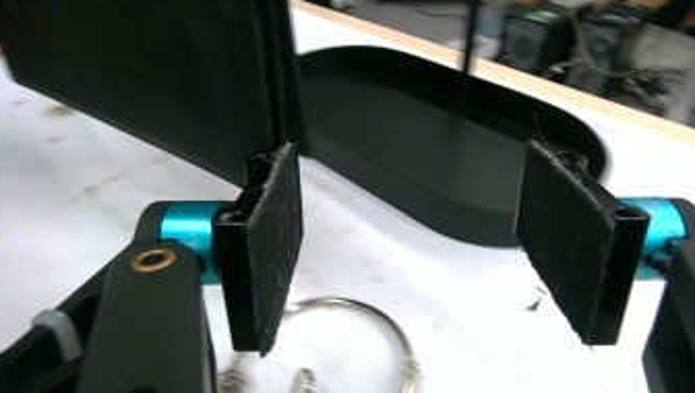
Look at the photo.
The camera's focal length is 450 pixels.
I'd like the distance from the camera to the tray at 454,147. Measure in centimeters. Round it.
36 cm, roughly.

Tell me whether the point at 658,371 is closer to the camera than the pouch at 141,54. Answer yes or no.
yes

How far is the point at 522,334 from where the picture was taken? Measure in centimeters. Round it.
Around 22 cm.

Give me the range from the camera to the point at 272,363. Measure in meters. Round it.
Looks like 0.22 m.

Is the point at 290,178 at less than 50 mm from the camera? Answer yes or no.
no

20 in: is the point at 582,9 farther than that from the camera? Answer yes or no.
yes

